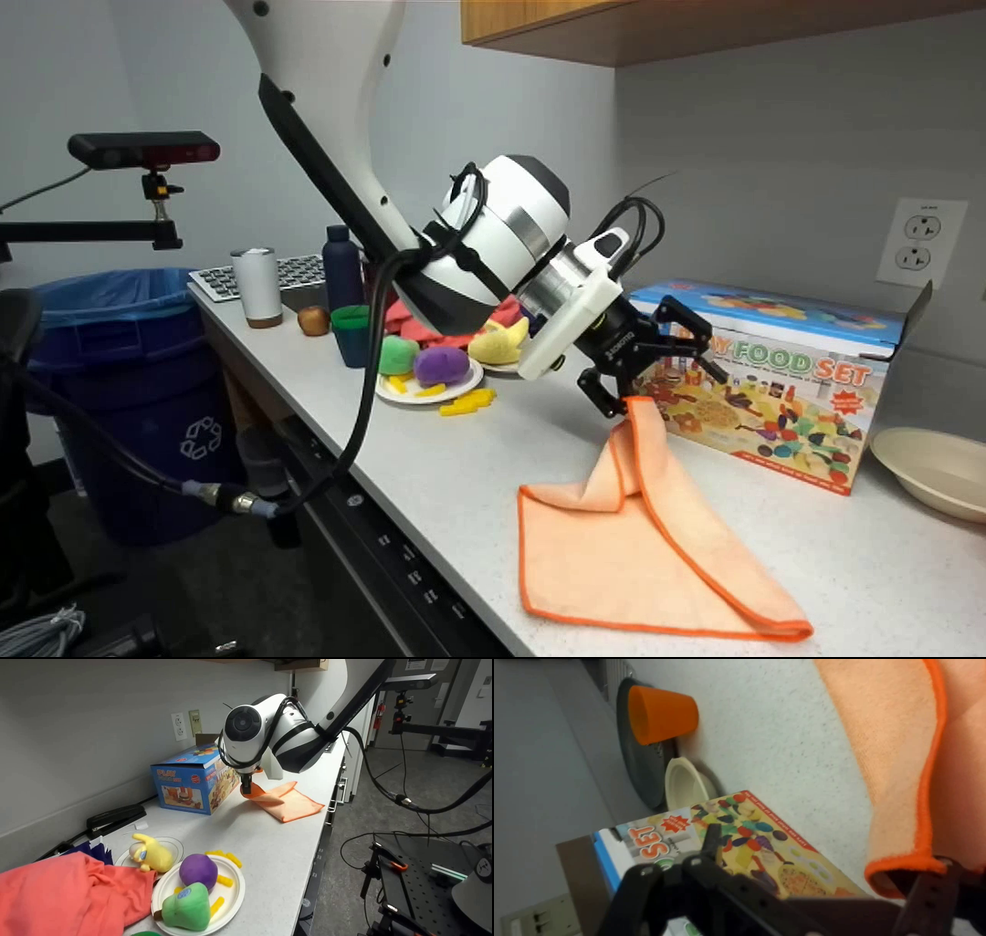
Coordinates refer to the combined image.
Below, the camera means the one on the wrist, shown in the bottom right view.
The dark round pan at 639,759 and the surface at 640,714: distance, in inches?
~9.4 in

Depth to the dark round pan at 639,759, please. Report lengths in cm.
~62.7 cm

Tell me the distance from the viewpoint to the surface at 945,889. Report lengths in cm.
~9.0 cm

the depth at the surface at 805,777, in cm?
~27.4 cm

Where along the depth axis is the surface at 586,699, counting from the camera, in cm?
~85.2 cm

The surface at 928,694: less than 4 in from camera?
nope

